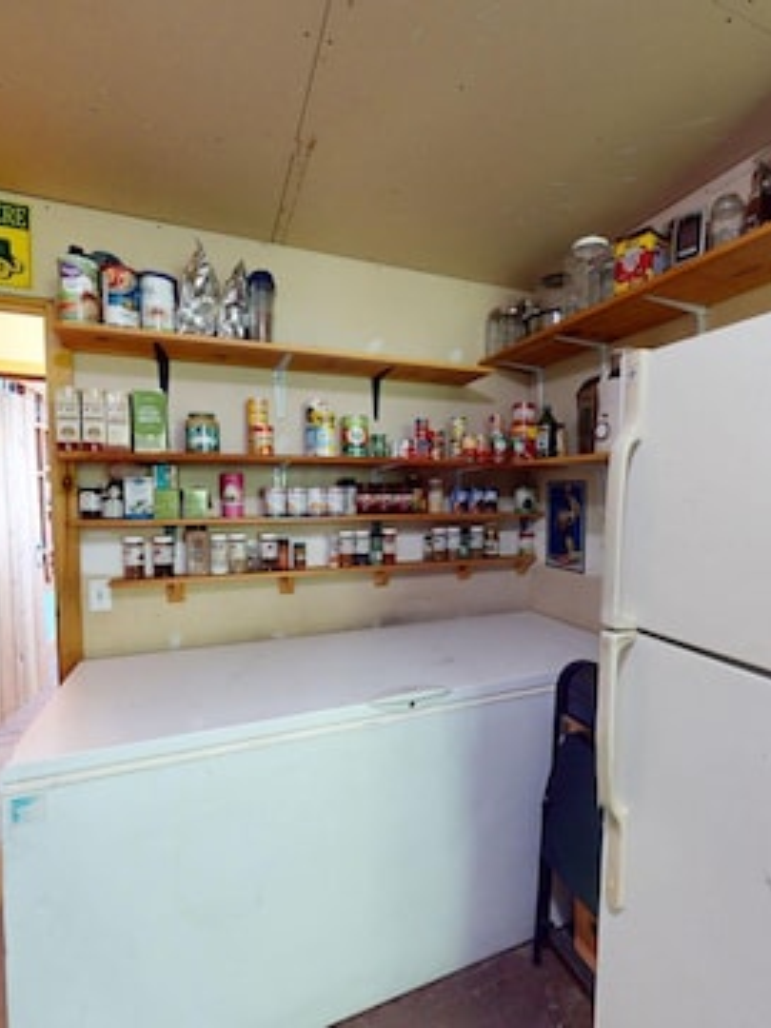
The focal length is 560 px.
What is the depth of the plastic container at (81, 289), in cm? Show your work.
Endpoints: (77, 247), (79, 322)
Real size: about 21.0 cm
Apparent size = sqrt((79 - 77)^2 + (322 - 247)^2) = 75 px
Distance from the camera = focal length * real size / apparent size = 560 * 21.0 / 75 = 156.8 cm
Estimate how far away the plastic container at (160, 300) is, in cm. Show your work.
Endpoints: (157, 271), (157, 330)
Real size: about 17.2 cm
Apparent size = 330 - 271 = 59 px
Distance from the camera = focal length * real size / apparent size = 560 * 17.2 / 59 = 163.3 cm
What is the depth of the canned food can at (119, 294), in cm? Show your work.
Endpoints: (112, 253), (121, 327)
Real size: about 21.1 cm
Apparent size = sqrt((121 - 112)^2 + (327 - 253)^2) = 75 px
Distance from the camera = focal length * real size / apparent size = 560 * 21.1 / 75 = 157.5 cm
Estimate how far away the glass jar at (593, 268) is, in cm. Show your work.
Endpoints: (590, 235), (590, 307)
Real size: about 23.0 cm
Apparent size = 307 - 235 = 72 px
Distance from the camera = focal length * real size / apparent size = 560 * 23.0 / 72 = 178.9 cm
